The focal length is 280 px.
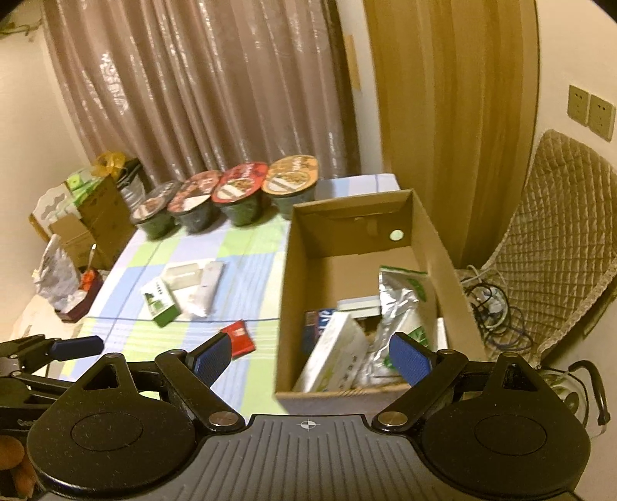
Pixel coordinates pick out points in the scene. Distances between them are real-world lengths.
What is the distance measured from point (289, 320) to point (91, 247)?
1.28 meters

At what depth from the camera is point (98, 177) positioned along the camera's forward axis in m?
1.24

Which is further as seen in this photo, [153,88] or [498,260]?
[153,88]

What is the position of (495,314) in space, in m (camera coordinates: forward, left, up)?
(0.699, -0.543, -0.137)

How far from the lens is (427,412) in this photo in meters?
0.06

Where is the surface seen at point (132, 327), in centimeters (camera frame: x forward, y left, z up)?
(53.2, 37.1, -13.0)

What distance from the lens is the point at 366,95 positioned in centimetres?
79.1

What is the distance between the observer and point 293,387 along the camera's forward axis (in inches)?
12.67

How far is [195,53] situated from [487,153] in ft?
4.75

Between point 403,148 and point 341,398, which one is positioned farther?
point 403,148

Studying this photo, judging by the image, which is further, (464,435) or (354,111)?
(354,111)

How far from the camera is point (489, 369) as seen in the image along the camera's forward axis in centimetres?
7.5

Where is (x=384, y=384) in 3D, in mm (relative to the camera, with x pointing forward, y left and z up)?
(337, -98, -149)

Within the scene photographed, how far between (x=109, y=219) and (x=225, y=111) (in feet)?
2.81

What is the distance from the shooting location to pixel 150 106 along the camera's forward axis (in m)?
1.31

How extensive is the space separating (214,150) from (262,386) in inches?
58.15

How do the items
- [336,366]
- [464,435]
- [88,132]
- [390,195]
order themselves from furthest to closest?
1. [88,132]
2. [390,195]
3. [336,366]
4. [464,435]

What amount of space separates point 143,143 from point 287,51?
102.3 centimetres

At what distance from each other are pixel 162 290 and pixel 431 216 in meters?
0.79

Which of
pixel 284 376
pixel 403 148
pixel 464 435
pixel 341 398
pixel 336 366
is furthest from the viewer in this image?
pixel 403 148

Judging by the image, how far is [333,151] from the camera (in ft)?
5.08

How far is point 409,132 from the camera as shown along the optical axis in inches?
26.53

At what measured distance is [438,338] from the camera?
35.5cm
